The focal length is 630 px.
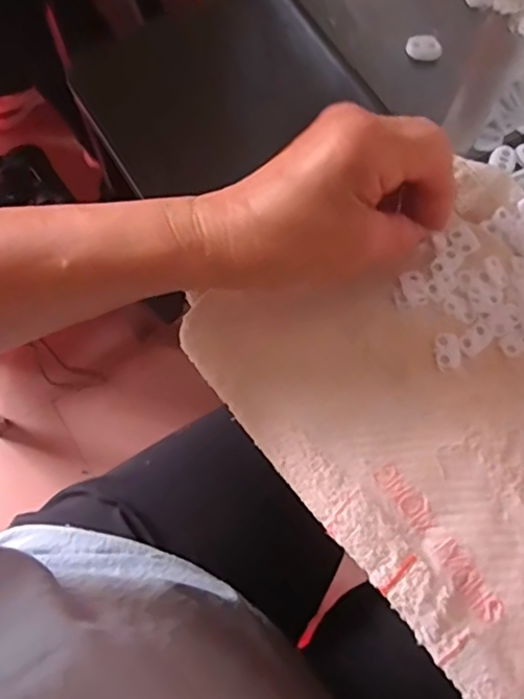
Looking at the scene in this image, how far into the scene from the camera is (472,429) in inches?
12.03

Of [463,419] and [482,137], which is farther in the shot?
[482,137]

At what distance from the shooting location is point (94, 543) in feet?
1.434

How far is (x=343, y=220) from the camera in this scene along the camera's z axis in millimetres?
269

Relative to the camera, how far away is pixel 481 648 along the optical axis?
26.7 cm

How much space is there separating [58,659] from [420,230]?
0.240 metres

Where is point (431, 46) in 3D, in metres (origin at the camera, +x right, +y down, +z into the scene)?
(0.109, -0.196, 0.393)

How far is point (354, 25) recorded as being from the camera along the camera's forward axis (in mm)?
379

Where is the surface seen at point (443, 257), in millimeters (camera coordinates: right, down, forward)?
(99, -50, 336)

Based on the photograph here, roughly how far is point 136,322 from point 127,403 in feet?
0.488

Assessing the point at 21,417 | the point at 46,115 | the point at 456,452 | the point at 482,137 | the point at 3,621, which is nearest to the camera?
the point at 3,621

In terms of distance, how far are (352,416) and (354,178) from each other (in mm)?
116

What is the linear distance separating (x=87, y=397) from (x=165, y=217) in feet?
2.871

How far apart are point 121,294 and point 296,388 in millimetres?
98

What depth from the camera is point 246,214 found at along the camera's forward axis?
10.68 inches

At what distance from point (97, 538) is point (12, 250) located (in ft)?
0.791

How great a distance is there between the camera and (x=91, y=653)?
243 mm

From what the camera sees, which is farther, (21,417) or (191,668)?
(21,417)

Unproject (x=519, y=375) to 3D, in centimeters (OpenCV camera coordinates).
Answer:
(13.0, 1.3, 31.4)

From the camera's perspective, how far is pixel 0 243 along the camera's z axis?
0.278 m

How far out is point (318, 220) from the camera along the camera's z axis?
268 mm

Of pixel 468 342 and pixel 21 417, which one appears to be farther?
pixel 21 417

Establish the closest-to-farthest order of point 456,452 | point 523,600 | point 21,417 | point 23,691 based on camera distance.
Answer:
point 23,691 < point 523,600 < point 456,452 < point 21,417
